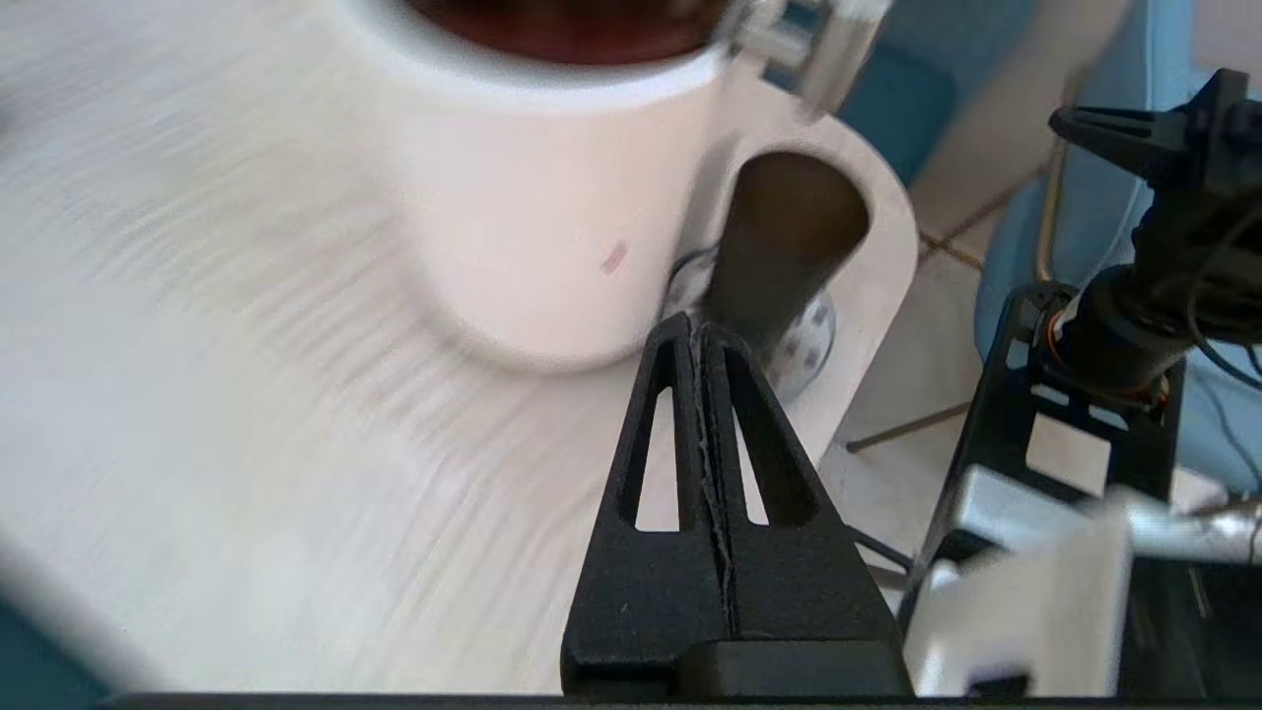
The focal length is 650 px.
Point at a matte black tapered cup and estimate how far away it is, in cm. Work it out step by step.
Position in the image: (800, 218)
Endpoints: (730, 208), (824, 286)
Size in the image = √((824 − 730)² + (286 − 208)²) = 122 px
Real size ≈ 6.8 cm
Distance = focal length × real size ÷ size in the image = 650 × 6.8 ÷ 122 = 36.2 cm
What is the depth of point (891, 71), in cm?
112.2
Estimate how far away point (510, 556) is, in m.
0.401
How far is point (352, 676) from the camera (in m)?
0.360
